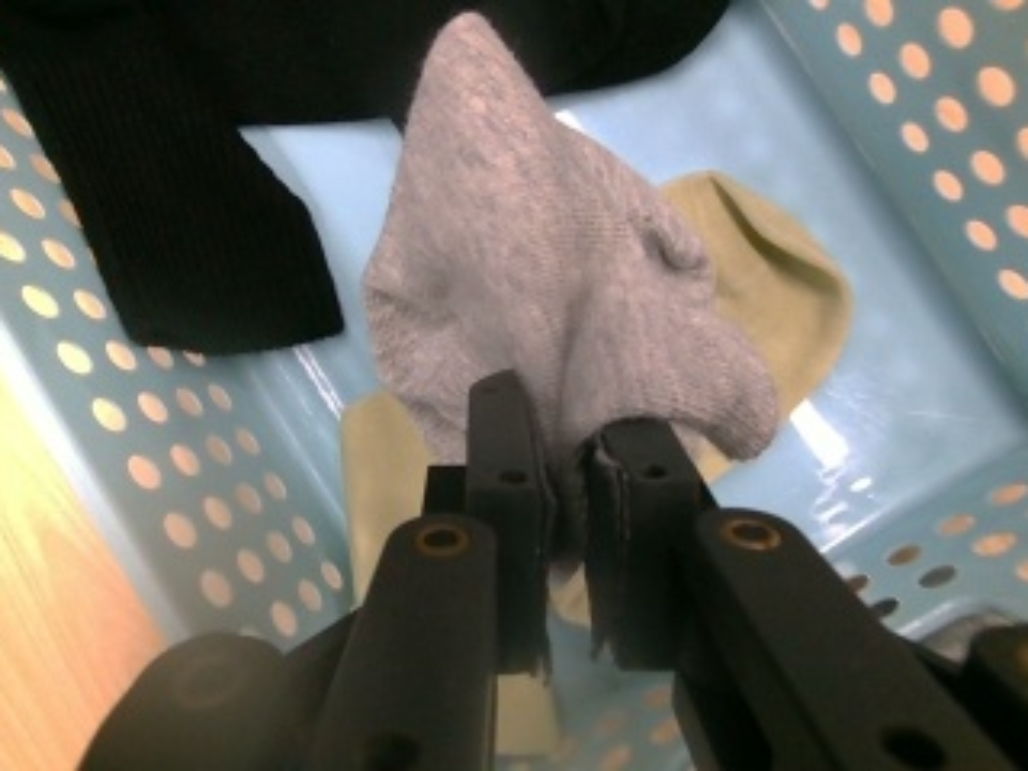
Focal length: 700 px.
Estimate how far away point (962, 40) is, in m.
0.146
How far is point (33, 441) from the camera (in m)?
0.233
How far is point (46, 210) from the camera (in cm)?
17.5
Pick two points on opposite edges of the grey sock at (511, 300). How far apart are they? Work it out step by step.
Real size ≈ 6.4 cm
Edges: (386, 386), (662, 198)
Apparent size = √((662 − 386)² + (386 − 198)²) = 334 px
